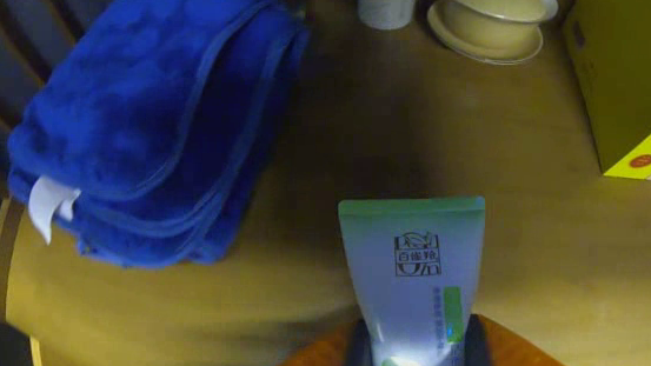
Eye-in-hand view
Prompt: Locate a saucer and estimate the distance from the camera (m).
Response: (492, 12), 0.207m

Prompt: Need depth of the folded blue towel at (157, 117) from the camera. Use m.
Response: 0.173m

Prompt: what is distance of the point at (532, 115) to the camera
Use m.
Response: 0.234m

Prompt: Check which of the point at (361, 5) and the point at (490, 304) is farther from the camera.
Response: The point at (361, 5)

